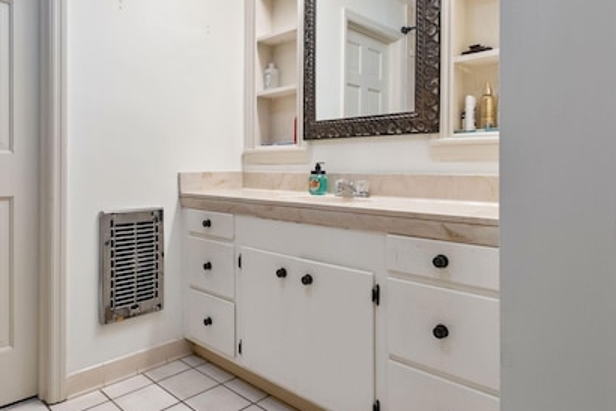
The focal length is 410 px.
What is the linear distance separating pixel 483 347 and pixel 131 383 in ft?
4.96

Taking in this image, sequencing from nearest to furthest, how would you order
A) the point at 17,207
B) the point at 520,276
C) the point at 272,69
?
the point at 520,276
the point at 17,207
the point at 272,69

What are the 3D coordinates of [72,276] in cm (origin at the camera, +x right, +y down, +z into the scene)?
(-104, 31, 171)

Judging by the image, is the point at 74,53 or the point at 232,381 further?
the point at 232,381

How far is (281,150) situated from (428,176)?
2.69ft

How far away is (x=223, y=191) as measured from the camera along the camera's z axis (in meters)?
2.16

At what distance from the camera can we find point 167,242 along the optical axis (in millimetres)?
2064

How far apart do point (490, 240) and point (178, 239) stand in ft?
4.89

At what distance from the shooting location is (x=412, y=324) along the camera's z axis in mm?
1362

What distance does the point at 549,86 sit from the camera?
25.2 inches

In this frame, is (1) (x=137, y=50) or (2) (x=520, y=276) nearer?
(2) (x=520, y=276)

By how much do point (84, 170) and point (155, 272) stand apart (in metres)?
0.61

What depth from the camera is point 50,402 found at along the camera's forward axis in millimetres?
1659

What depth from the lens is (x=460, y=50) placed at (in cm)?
175

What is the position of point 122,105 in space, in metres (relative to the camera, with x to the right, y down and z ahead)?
(-0.89, -0.48, 1.83)

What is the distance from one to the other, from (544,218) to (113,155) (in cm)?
172

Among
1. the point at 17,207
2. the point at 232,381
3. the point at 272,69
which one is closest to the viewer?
the point at 17,207

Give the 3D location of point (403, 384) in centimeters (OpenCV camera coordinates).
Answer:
(28, 55, 139)

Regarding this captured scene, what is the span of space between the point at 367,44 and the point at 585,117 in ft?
4.91

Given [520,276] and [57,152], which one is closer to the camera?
[520,276]

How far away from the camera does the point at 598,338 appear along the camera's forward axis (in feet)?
2.09

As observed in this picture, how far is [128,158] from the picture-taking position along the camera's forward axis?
1872mm

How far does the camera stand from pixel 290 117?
2.42 meters
